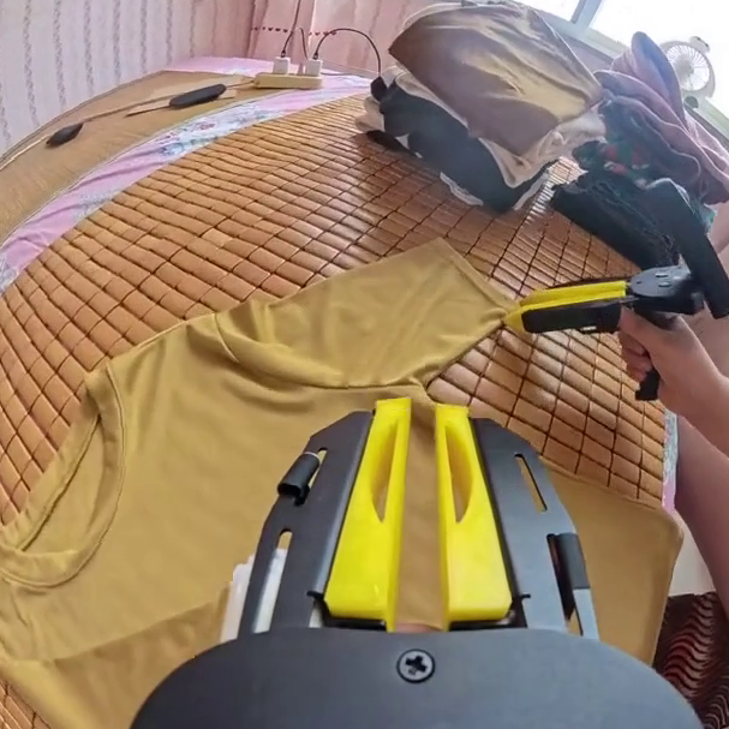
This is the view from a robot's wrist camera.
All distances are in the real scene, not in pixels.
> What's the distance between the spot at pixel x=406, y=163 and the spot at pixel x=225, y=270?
The spot at pixel x=225, y=270 lies at a distance from the spot at pixel x=406, y=163 of about 35.8 cm.
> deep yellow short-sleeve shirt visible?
yes
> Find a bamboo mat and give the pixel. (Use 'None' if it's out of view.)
x=246, y=210
